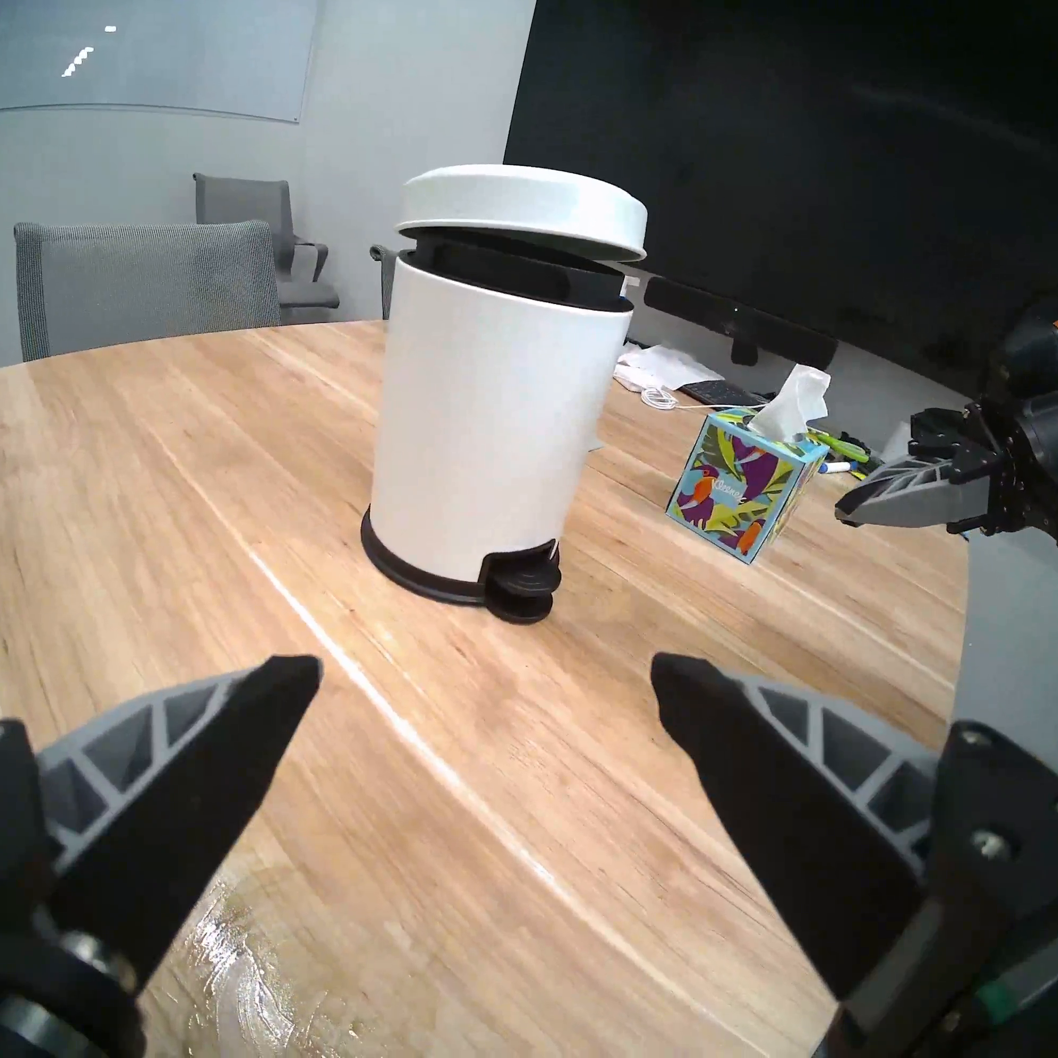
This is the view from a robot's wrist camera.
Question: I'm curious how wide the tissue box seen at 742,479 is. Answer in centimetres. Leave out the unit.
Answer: 11.8

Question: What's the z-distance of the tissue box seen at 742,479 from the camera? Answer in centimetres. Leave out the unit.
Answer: 53.4

